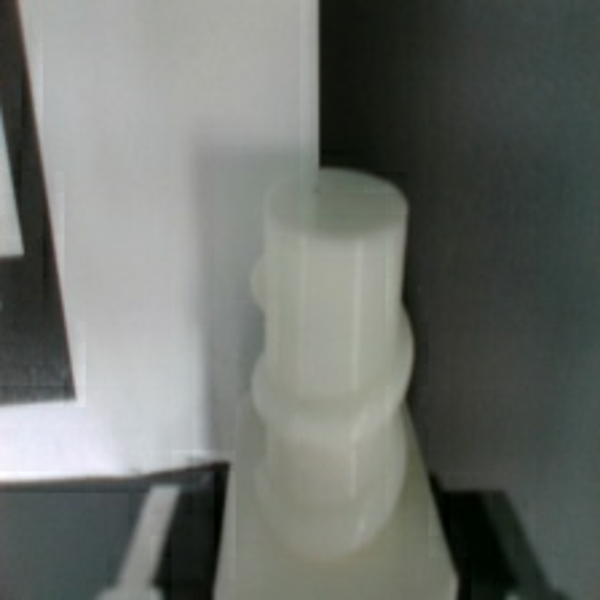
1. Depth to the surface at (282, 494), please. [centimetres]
6.4 cm
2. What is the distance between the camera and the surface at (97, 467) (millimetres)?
93 mm
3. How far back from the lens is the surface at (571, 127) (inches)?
3.2 in
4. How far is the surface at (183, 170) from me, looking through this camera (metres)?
0.079 m
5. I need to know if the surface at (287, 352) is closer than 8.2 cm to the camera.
Yes
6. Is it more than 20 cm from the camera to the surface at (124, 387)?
No
